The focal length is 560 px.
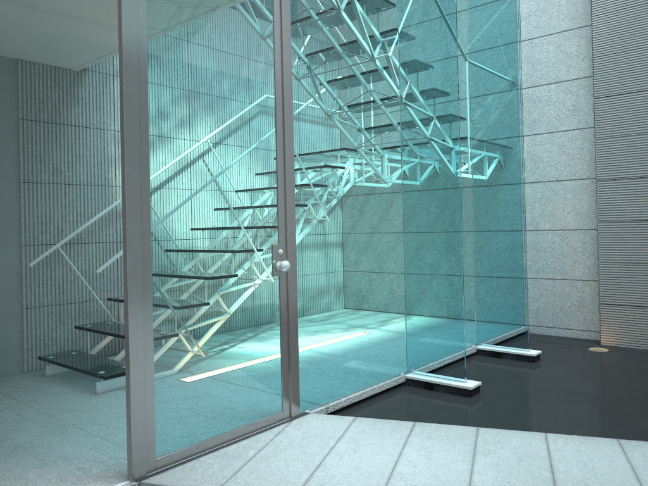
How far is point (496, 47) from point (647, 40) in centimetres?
111

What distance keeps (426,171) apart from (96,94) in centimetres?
240

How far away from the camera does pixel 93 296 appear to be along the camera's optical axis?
154 inches

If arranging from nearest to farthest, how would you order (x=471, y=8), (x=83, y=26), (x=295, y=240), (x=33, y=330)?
(x=295, y=240) → (x=83, y=26) → (x=33, y=330) → (x=471, y=8)

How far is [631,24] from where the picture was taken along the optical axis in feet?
13.4

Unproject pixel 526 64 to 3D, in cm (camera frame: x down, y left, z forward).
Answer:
(-135, -172, 476)

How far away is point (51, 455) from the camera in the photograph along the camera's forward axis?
2.22 metres

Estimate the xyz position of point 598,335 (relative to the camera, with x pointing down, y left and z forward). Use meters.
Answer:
(0.88, -2.16, 4.41)

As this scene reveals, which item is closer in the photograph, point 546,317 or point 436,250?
point 436,250

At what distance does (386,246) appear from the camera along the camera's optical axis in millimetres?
3207

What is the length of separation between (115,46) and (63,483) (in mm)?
2466

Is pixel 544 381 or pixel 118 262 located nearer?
pixel 544 381

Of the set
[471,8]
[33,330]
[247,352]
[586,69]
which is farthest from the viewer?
[586,69]

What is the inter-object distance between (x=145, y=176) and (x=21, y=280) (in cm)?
207

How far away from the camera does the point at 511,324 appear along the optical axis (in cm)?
389

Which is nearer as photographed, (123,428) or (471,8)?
(123,428)

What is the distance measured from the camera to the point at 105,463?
6.99 ft

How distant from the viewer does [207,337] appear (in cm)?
224

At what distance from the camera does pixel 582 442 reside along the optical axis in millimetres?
2226

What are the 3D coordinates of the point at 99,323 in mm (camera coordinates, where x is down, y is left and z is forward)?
(672, 1511, 3766)

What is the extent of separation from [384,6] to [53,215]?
2.51 meters

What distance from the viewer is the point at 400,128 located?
3348 mm

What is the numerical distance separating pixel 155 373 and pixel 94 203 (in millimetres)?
2251
